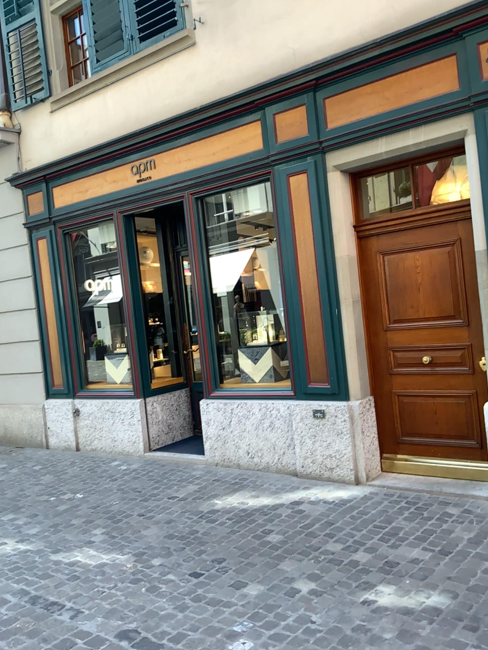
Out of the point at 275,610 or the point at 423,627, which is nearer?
the point at 423,627

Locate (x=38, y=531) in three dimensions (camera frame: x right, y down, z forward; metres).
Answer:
(-1.57, 1.58, 4.47)

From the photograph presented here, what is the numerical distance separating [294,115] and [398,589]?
369cm

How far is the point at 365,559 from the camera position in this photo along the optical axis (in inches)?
139

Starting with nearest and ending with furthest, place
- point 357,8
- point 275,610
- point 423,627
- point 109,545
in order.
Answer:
point 423,627, point 275,610, point 109,545, point 357,8

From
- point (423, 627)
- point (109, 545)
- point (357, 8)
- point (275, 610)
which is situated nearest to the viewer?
point (423, 627)

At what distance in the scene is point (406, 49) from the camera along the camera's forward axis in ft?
14.1

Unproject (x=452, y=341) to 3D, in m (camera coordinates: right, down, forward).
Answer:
(1.67, 0.13, 4.66)

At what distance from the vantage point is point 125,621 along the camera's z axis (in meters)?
3.08

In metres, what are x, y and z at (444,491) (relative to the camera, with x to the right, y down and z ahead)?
(1.55, 1.29, 4.52)

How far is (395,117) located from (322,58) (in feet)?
2.69

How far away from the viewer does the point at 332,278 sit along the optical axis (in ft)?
16.1

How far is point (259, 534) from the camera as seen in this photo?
404 cm

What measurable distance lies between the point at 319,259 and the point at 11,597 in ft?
10.9

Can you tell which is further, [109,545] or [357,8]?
[357,8]

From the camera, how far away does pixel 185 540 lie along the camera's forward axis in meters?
4.06

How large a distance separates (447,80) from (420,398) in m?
2.49

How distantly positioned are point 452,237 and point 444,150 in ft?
2.25

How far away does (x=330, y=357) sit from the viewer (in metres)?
5.00

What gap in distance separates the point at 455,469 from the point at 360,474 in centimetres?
76

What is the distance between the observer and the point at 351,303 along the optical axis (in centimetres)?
492

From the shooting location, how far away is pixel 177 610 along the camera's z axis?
314 cm
